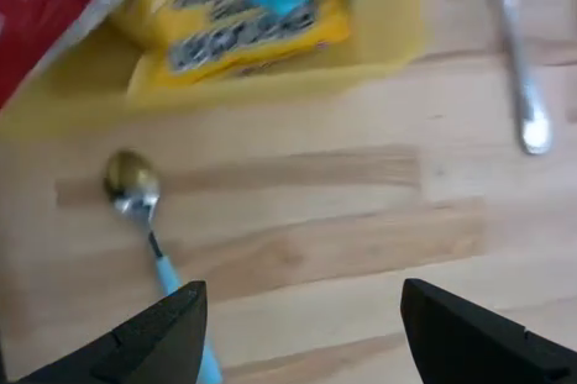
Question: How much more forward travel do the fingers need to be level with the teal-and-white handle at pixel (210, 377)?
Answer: Looks like 10.8 centimeters.

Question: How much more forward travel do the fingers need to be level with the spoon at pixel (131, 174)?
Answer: Looks like 14.3 centimeters.

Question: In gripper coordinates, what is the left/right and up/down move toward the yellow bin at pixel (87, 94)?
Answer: The in-plane displacement from the gripper axis to the yellow bin at pixel (87, 94) amounts to 12.0 centimeters to the left and 4.8 centimeters up.

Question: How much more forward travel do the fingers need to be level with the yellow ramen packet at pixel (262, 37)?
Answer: Looks like 14.7 centimeters.

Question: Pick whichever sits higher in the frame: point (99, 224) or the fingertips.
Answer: In the frame, point (99, 224) appears higher than the fingertips.

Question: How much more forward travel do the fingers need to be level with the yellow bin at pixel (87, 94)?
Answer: Looks like 15.3 centimeters.

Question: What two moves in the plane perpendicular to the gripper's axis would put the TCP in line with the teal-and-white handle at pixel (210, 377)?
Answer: The sideways and vertical offset from the gripper's axis to the teal-and-white handle at pixel (210, 377) is 4.8 centimeters to the left and 12.1 centimeters down.

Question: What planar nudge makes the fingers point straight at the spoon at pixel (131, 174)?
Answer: Jog 9.5 centimeters to the left and 0.2 centimeters up.

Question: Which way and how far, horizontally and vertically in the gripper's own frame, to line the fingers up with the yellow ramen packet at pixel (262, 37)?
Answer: The alignment correction needed for the yellow ramen packet at pixel (262, 37) in the tool frame is 1.5 centimeters to the left and 7.8 centimeters up.

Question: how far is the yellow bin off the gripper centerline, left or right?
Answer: My estimate is 12.0 centimeters to the left.

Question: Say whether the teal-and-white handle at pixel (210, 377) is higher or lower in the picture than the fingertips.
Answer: The teal-and-white handle at pixel (210, 377) is lower in the picture.

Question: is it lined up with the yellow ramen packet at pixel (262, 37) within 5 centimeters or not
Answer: nope

